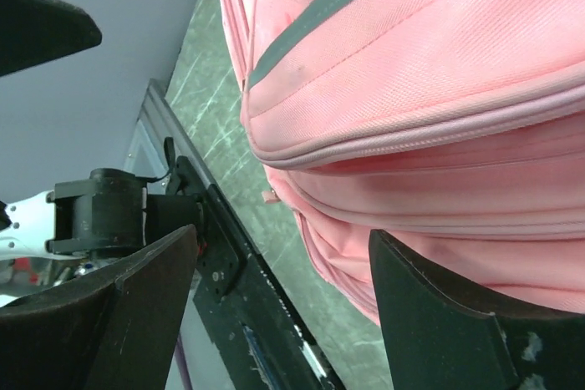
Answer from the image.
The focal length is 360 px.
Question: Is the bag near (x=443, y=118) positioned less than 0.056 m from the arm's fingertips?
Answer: No.

